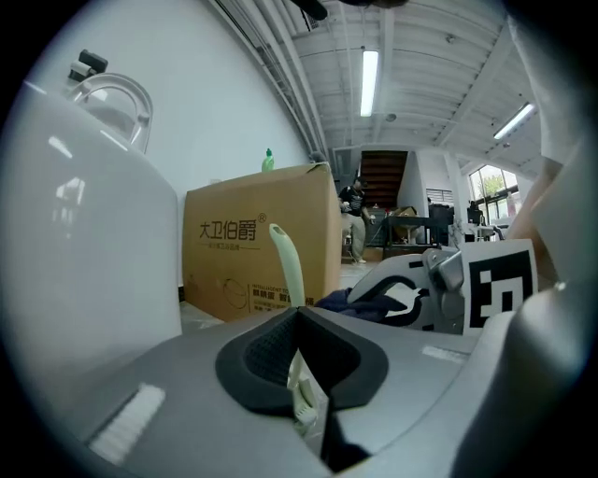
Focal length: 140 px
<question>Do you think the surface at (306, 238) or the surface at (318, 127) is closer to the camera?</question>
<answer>The surface at (306, 238).</answer>
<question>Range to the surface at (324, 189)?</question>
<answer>Approx. 42.4 cm.</answer>
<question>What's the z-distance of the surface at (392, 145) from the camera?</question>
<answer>Approx. 246.3 cm.</answer>
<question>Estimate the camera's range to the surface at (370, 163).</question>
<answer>Approx. 325.4 cm.</answer>
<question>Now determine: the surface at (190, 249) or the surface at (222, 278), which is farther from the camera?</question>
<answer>The surface at (190, 249).</answer>
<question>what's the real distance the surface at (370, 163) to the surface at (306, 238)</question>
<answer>Approx. 393.3 cm.</answer>
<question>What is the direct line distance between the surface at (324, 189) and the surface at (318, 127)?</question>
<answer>Approx. 251.9 cm.</answer>
